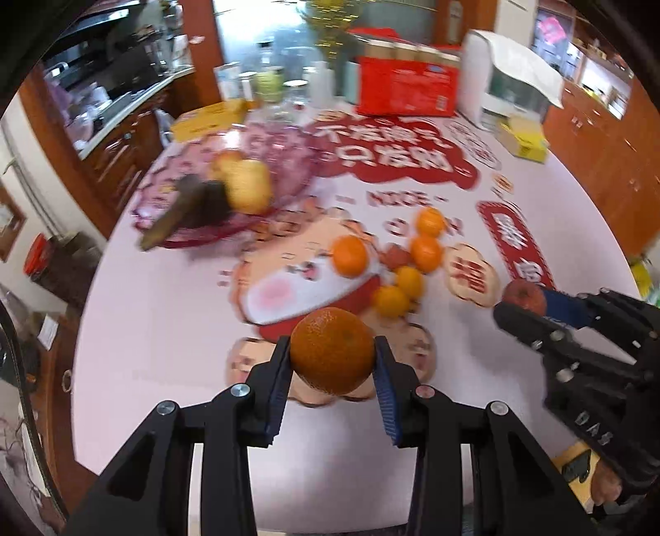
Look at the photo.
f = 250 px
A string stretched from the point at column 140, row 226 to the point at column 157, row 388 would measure 194 millimetres.
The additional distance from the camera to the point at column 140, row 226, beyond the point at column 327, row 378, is 150 millimetres.
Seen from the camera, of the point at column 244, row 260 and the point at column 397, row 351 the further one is the point at column 244, row 260.
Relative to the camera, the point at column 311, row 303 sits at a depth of 267 millimetres.
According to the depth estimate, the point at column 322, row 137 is 448 millimetres from the camera.
